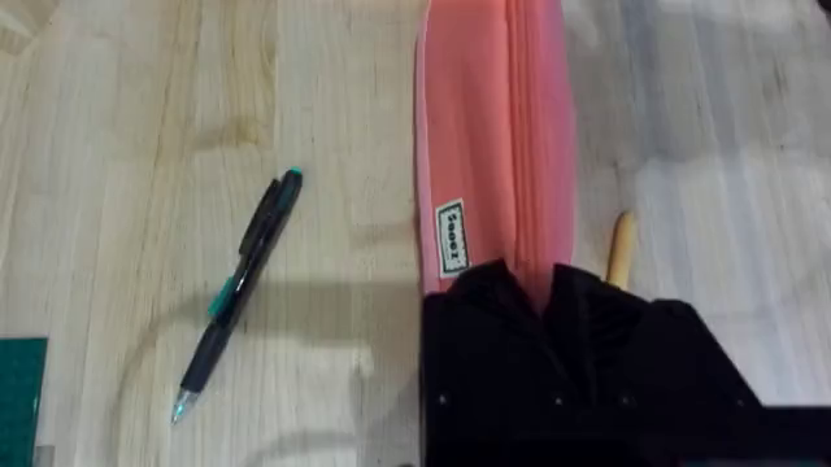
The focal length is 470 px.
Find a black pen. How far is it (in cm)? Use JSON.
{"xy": [281, 195], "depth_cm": 26.5}
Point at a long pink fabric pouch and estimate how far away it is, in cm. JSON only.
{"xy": [495, 109], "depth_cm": 20.2}
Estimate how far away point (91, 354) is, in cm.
24.5
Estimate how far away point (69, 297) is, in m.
0.25
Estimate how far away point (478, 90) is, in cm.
21.1
